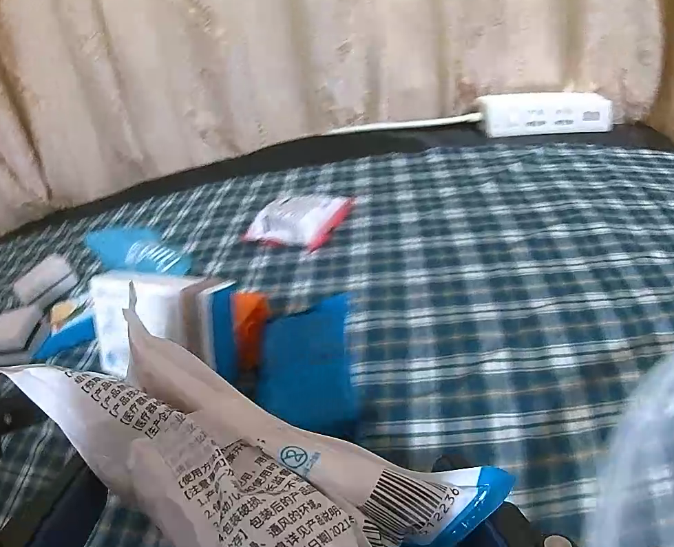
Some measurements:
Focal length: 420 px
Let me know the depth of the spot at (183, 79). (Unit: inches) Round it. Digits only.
18

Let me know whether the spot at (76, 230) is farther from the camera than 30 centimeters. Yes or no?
yes

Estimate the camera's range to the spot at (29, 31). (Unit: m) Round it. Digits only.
0.37

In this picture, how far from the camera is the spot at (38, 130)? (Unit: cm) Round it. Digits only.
47

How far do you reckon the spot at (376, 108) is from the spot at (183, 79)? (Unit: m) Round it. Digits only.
0.24

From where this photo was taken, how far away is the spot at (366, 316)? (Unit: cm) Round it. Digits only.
25

